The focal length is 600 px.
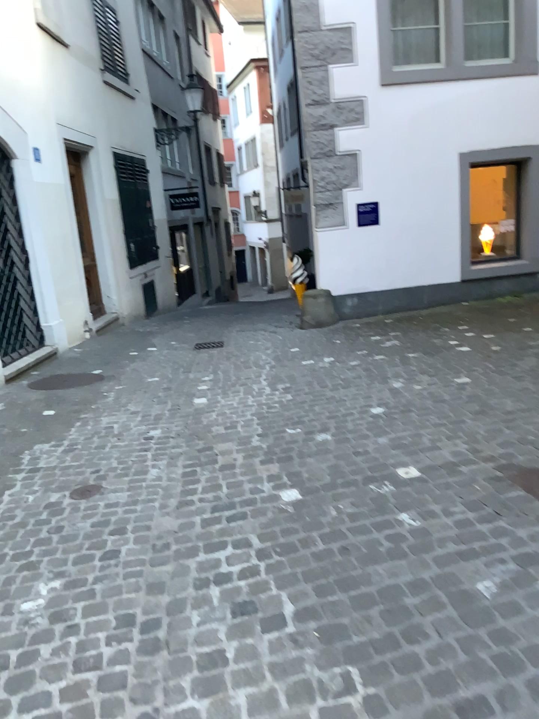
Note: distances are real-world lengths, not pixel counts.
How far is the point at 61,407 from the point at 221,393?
1.28m

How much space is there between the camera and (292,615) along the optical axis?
2.00 metres

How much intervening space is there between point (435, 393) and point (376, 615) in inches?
93.0

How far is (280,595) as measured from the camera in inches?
83.3

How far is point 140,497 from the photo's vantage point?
3.07 metres

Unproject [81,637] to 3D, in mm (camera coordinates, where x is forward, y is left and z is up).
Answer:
(2021, 630, -964)

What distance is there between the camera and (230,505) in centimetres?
287

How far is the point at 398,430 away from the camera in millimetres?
3516

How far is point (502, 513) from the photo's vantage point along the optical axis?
7.98 ft

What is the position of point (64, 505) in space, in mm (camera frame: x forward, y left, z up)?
(3033, 1031, -779)

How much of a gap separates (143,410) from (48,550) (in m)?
2.01

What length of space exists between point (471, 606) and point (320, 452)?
4.98ft

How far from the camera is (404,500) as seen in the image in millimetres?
2660

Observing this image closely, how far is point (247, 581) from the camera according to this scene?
2236 millimetres

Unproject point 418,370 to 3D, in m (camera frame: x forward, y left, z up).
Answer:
(4.70, -1.18, -0.15)

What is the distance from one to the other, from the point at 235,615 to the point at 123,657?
0.38 metres

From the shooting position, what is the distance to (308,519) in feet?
8.59

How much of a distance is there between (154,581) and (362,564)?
2.62ft
